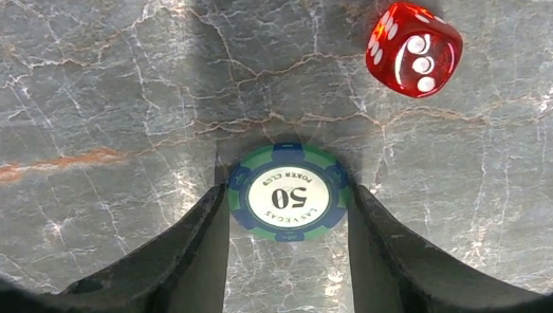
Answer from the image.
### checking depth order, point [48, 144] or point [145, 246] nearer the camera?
point [145, 246]

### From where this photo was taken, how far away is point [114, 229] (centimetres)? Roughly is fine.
16 cm

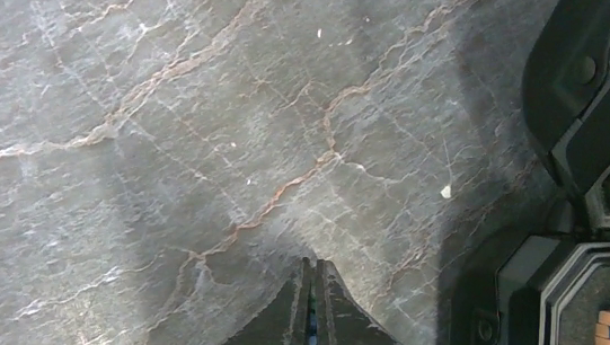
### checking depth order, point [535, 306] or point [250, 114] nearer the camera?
point [535, 306]

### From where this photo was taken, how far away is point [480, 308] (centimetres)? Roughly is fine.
14 cm

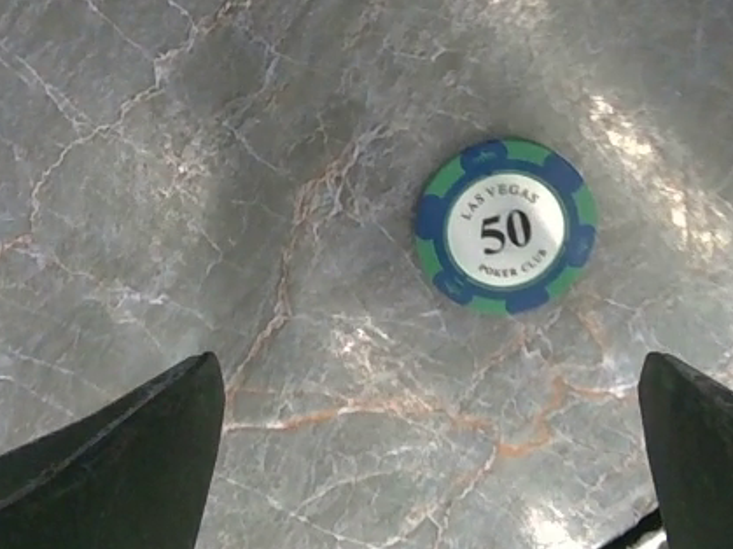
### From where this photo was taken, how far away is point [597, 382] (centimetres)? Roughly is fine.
18 cm

